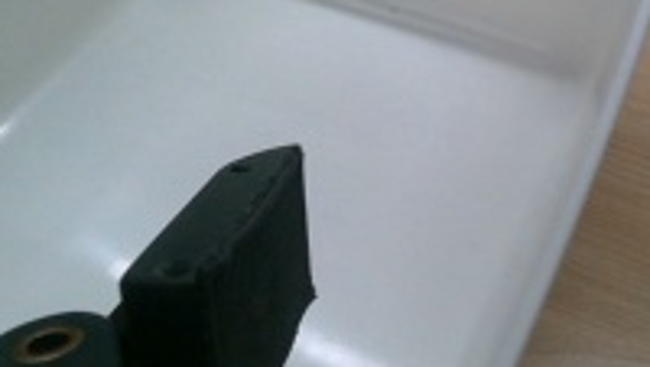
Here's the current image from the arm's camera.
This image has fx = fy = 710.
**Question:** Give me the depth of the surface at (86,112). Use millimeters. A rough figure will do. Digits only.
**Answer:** 261

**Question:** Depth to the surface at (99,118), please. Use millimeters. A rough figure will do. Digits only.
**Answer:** 258

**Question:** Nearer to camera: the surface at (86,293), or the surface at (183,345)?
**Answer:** surface at (183,345)

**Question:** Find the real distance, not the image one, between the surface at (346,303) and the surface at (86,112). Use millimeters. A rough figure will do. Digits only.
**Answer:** 119

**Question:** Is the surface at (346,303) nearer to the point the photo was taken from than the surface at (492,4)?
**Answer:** yes

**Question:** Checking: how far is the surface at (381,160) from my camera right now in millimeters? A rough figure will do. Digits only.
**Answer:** 229

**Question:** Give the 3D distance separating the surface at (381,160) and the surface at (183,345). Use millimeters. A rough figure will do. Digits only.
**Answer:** 161

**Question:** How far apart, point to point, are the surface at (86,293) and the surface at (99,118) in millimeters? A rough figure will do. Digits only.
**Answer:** 67

